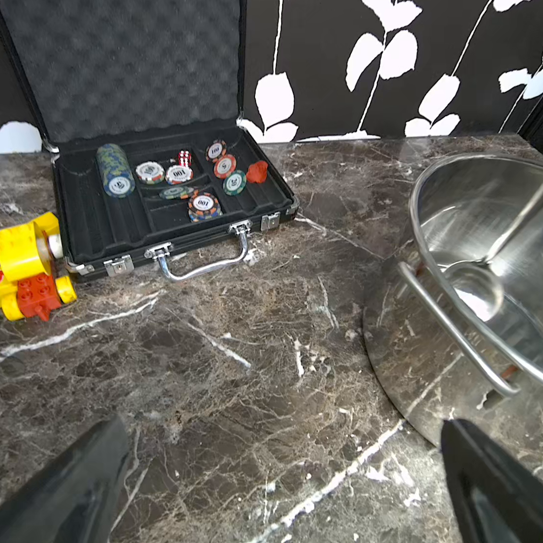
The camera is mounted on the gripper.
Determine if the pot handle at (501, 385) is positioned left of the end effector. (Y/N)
N
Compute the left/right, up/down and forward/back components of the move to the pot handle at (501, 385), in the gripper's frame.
right by 5.6 in; down by 3.1 in; forward by 3.4 in
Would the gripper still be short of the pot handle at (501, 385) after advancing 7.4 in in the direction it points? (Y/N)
N
